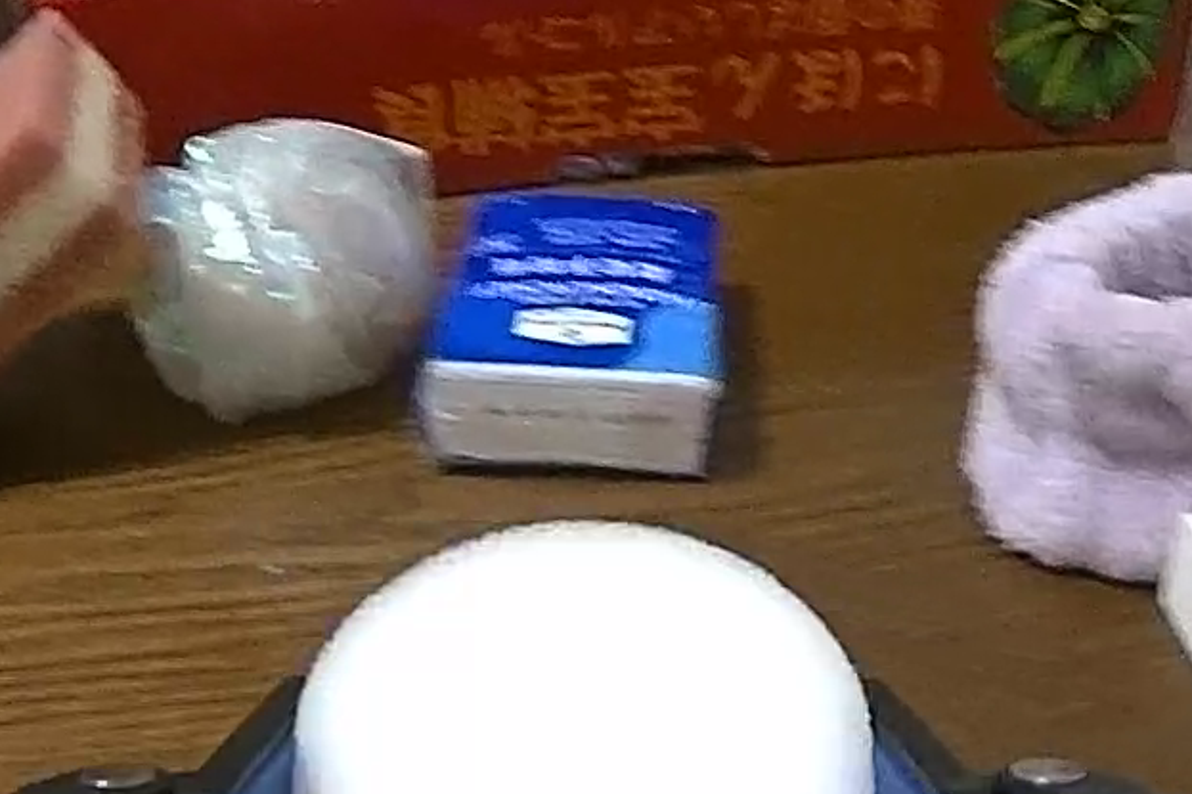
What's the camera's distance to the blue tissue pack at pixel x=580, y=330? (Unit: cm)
26.8 centimeters.

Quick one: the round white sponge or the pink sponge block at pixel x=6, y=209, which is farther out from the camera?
The pink sponge block.

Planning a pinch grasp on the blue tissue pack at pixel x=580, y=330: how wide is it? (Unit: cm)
5.5 centimeters.

